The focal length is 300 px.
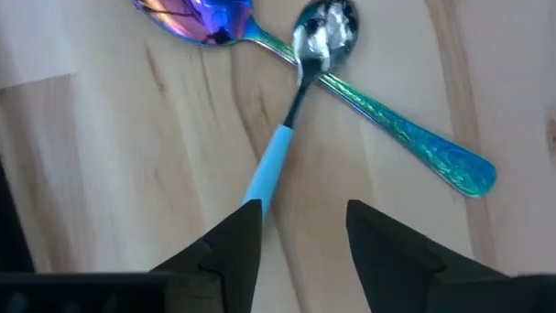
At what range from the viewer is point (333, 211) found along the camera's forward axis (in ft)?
0.49

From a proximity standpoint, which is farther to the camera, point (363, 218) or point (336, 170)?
point (336, 170)

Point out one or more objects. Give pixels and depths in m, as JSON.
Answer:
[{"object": "pale blue handled spoon", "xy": [289, 130], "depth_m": 0.141}]

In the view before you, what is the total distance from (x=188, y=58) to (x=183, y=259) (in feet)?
0.36

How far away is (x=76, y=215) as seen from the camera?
0.15 metres

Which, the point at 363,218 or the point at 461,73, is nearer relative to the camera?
the point at 363,218

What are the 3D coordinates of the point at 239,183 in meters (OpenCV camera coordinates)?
(-0.019, 0.014, 0.149)

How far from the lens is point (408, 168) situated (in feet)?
0.48

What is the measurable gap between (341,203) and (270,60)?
0.257 feet

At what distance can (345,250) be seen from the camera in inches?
5.94

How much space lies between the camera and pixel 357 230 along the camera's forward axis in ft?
0.30

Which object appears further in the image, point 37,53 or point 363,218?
point 37,53

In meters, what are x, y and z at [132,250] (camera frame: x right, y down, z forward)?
(-0.076, 0.049, 0.154)

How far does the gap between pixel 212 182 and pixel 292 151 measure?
4.3cm

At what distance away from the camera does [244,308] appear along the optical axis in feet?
0.25

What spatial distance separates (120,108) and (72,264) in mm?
88

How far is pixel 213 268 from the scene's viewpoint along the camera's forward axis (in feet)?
0.19

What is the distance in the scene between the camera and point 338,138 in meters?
0.15
